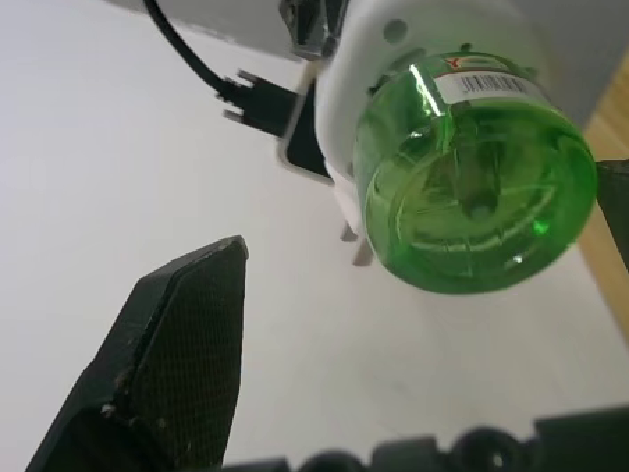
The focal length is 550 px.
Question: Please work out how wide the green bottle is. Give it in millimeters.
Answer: 44 millimetres or so.

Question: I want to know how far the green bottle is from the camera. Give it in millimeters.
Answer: The green bottle sits about 100 millimetres away.

